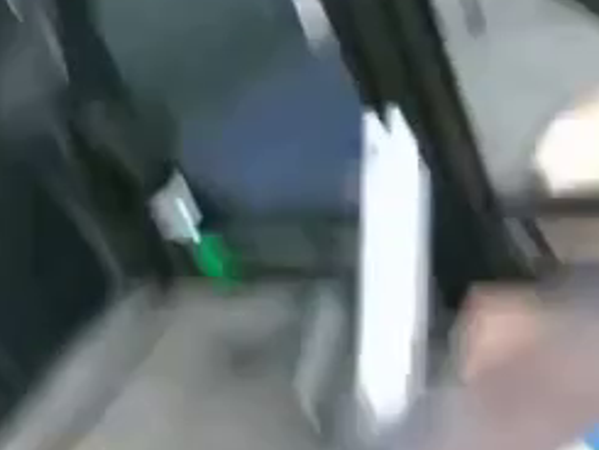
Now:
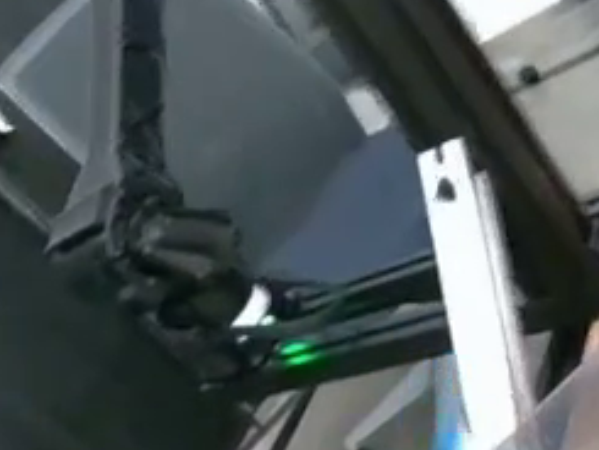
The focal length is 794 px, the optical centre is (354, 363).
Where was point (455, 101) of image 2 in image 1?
[409, 84]
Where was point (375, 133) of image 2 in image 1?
[316, 44]
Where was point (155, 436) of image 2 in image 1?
[27, 290]
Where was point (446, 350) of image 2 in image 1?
[348, 288]
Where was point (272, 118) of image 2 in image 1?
out of view
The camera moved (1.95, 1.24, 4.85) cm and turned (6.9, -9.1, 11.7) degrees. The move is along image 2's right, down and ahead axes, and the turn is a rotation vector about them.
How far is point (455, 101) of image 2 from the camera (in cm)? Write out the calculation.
In image 1: (409, 84)
Lens distortion: small
Without the rotation = (409, 84) rotated by (-6.9, 9.1, -11.7) degrees = (485, 165)
Disparity in y = 165 - 101 = 64 px
Pixels from centre = 165 - 363 = -198 px
Depth = (focal length * move down - pixels from centre * move ahead) / disparity = (794 * 1.24 - (-198) * 4.85) / 64 = (984.56 - (-960.3)) / 64 = 1944.86 / 64 = 30.4 cm
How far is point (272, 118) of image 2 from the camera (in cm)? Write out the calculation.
In image 1: out of view, so can't triangulate
Estimated depth ≈ 157.9 cm
